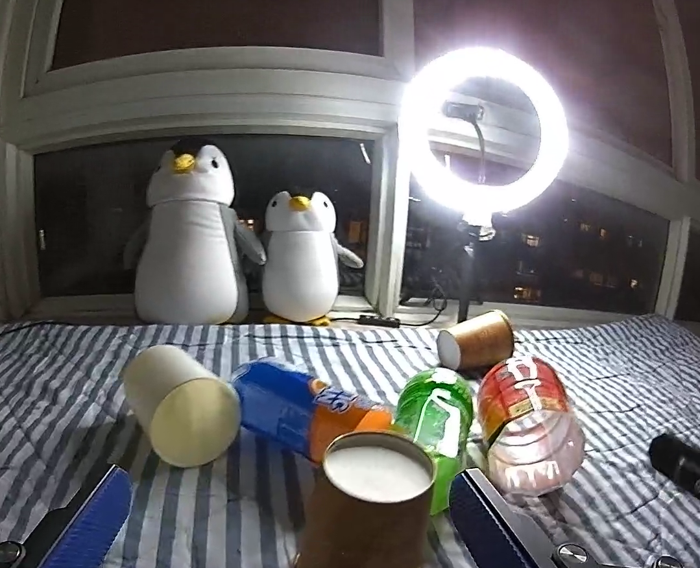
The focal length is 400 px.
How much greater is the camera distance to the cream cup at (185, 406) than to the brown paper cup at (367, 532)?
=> Roughly 0.104 meters
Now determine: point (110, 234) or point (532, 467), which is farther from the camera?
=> Point (110, 234)
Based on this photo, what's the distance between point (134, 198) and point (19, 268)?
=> Roughly 0.258 meters
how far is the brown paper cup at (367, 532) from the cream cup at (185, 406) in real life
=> Roughly 0.160 meters
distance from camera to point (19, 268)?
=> Roughly 0.545 meters
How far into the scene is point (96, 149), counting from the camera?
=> Roughly 0.577 meters
